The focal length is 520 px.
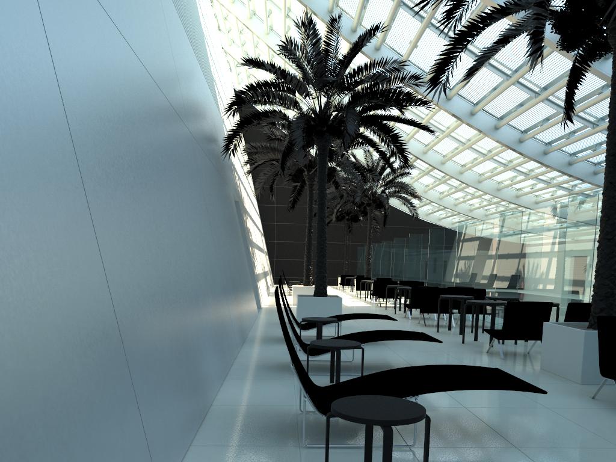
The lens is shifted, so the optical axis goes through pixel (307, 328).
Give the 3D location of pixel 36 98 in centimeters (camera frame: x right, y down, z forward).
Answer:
(-122, -103, 235)

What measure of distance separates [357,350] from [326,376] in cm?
214

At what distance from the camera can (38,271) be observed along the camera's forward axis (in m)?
2.03

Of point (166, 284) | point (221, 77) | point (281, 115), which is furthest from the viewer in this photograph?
point (221, 77)

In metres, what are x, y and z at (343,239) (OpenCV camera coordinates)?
(2.45, -6.24, 36.55)

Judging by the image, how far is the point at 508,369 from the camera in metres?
7.13

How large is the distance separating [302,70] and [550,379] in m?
8.85

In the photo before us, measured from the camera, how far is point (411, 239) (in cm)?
2010

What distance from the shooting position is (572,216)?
8.85m

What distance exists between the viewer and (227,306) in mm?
7687

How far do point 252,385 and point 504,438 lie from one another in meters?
2.73

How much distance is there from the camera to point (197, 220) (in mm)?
6501

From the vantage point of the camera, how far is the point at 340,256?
120 feet

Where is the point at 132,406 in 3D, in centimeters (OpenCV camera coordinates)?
(-93, 41, 278)

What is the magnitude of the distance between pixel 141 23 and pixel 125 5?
68cm

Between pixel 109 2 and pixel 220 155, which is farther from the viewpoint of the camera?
pixel 220 155

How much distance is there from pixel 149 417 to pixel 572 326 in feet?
19.4

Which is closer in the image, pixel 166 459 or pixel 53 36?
pixel 53 36

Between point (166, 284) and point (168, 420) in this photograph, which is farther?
point (166, 284)

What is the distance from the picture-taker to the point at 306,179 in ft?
57.7

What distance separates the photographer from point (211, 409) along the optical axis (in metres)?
4.81

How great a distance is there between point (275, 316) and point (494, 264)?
225 inches

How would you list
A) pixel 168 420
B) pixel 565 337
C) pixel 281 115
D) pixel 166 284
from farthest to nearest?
pixel 281 115 > pixel 565 337 > pixel 166 284 > pixel 168 420
